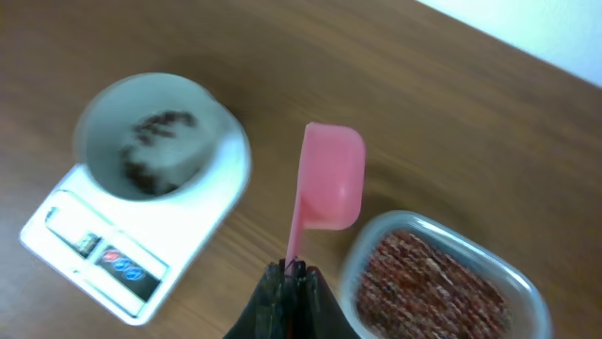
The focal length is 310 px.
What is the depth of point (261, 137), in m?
0.359
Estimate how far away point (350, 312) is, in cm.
23.5
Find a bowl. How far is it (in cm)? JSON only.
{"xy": [530, 314], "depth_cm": 24.6}
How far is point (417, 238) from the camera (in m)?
0.279
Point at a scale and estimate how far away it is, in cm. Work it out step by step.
Position in the image: (122, 238)
Opposite edges: (70, 280), (207, 92)
Span in pixels = √((207 − 70)² + (280 − 92)²) = 233 px
Actual span ≈ 22.2 cm
Depth = focal length × actual span ÷ span in pixels = 310 × 22.2 ÷ 233 = 29.5 cm
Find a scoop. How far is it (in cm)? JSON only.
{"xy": [326, 203], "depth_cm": 11.2}
